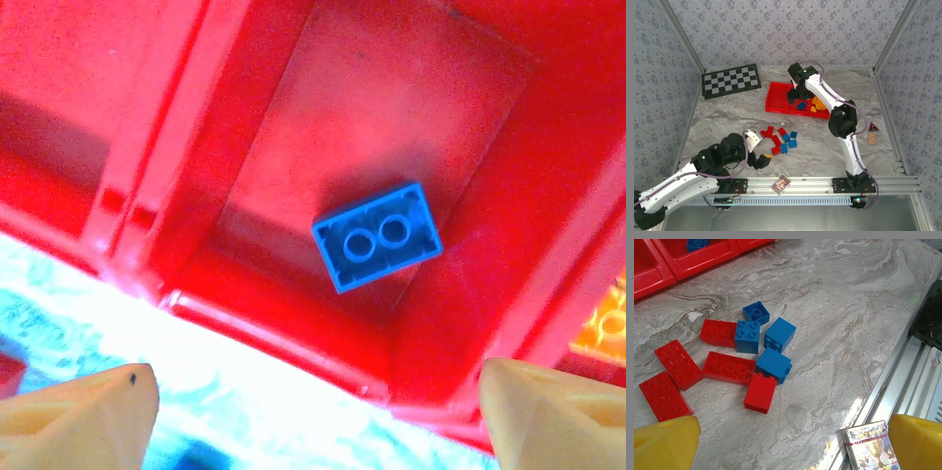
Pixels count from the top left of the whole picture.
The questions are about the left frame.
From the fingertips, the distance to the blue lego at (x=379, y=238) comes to 0.08 m.
